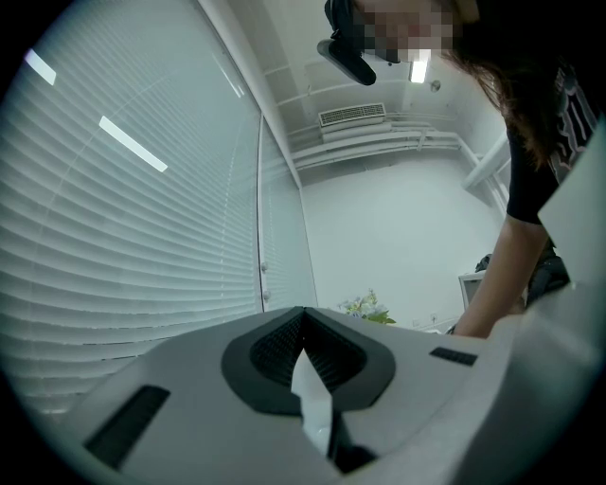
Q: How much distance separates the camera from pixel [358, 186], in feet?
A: The scene depth at pixel [358, 186] is 6.5 ft.
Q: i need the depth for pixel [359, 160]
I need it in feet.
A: The range from the camera to pixel [359, 160] is 7.1 ft.
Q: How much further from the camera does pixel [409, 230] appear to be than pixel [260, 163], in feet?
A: The range offset of pixel [409, 230] beyond pixel [260, 163] is 2.9 ft.
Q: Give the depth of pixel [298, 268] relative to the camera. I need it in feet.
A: Pixel [298, 268] sits 3.4 ft from the camera.
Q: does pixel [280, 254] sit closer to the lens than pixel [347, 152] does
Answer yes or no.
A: yes
